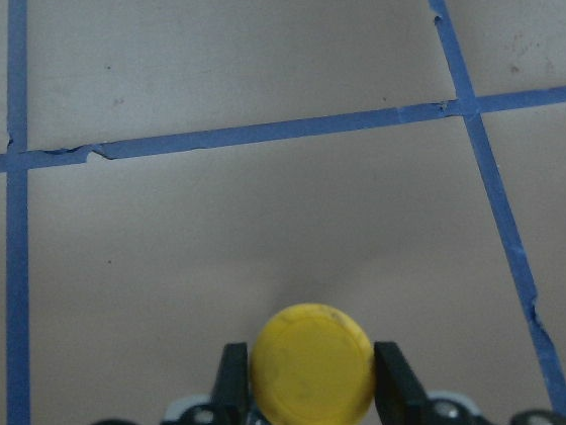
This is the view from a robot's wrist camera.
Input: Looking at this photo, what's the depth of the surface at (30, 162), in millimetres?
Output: approx. 239 millimetres
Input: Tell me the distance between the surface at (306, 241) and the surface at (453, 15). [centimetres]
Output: approx. 16.3 centimetres
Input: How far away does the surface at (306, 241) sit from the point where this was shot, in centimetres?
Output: approx. 23.5 centimetres
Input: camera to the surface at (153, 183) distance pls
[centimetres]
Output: approx. 24.0 centimetres
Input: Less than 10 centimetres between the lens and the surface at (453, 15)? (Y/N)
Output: N
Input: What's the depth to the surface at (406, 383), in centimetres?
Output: approx. 13.0 centimetres
